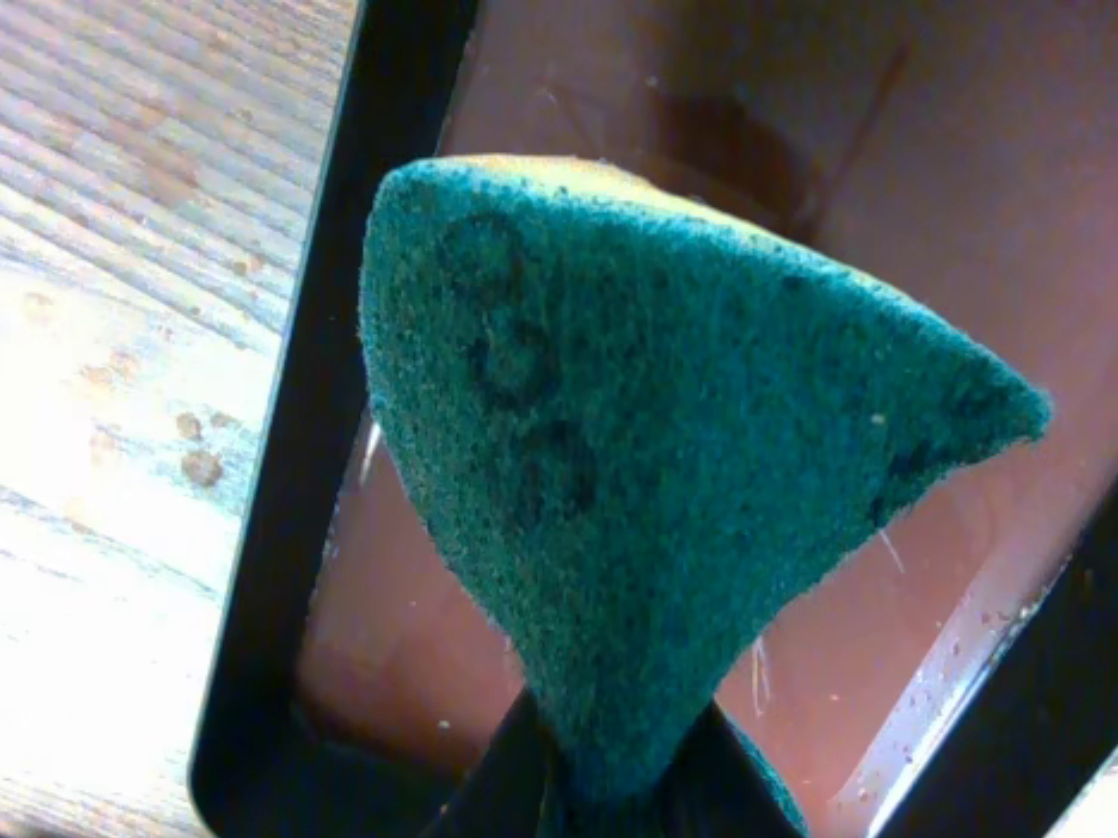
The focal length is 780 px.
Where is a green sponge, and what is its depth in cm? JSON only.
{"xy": [672, 404], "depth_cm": 6.6}
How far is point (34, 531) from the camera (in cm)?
20.9
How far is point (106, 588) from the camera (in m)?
0.215
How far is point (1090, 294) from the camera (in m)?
0.166
